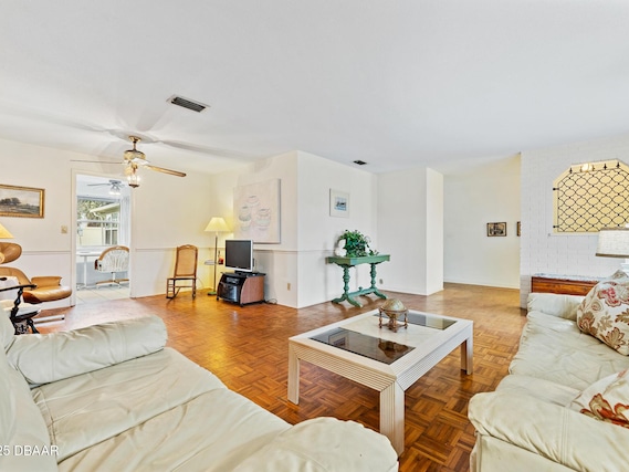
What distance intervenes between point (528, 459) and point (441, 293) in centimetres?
503

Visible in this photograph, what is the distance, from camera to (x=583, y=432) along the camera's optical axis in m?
0.70

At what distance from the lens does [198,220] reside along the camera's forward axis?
5980mm

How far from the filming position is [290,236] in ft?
14.9

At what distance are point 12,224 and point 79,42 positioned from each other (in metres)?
3.43

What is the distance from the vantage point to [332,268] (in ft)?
16.4

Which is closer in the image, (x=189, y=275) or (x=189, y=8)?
(x=189, y=8)

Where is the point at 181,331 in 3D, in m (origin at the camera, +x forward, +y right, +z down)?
(3.33, -1.43, 1.03)

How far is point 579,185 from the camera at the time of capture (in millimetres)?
4028

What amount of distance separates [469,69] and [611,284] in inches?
67.9

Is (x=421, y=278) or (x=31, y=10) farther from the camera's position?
(x=421, y=278)

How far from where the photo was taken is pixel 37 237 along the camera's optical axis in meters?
4.27

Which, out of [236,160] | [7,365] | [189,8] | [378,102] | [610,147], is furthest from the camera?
[236,160]

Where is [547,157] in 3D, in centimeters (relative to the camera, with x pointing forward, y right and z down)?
(407, 319, -107)

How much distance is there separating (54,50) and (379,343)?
284 cm

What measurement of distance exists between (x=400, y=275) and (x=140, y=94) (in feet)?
15.5

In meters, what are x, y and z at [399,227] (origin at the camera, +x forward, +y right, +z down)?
(5.63, 1.59, -0.17)

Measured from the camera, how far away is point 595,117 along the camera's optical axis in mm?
3078

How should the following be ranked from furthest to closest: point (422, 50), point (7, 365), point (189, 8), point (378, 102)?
1. point (378, 102)
2. point (422, 50)
3. point (189, 8)
4. point (7, 365)

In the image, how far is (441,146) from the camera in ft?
13.5

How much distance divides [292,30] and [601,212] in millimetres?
4528

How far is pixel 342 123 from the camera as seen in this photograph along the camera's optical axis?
11.0 ft

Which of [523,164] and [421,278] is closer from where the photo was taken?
[523,164]
